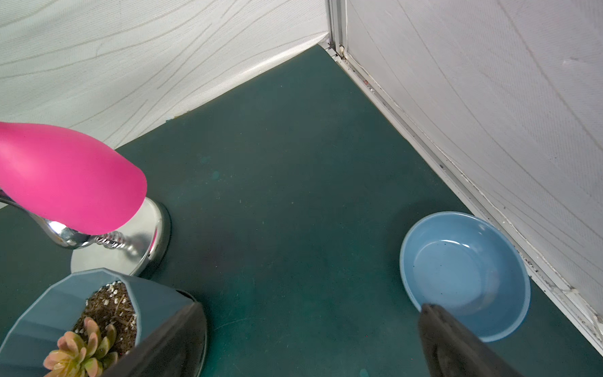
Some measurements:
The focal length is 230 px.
Guess how far the spot at column 129, row 255 is from the lens. Answer in mm.
Answer:
332 mm
Guess how far the spot at column 143, row 76 is from the lens. Answer in mm.
Answer:
417 mm
Guess how far the spot at column 41, row 247 is from the lens. Answer in mm.
Answer:
393 mm
Guess how far the spot at column 560, row 216 is from the lens. Answer in mm.
Answer:
254 mm
